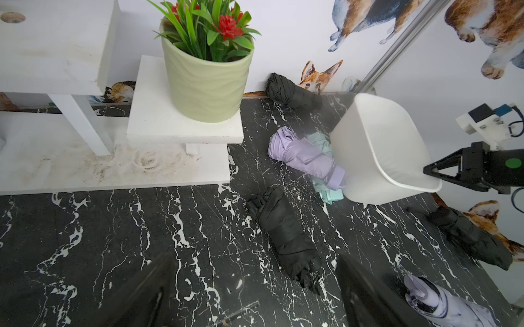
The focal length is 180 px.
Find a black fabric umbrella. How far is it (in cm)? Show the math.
Location: (270, 208)
Opposite edges: (276, 251), (304, 234)
Apparent size = sqrt((304 - 276)^2 + (251 - 234)^2) = 33 px
True size: about 5.9 cm
Distance from the camera = focal length * true size / apparent size = 180 * 5.9 / 33 = 32.2 cm
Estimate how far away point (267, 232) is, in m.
0.353
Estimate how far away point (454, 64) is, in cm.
50.6
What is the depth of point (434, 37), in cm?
53.3
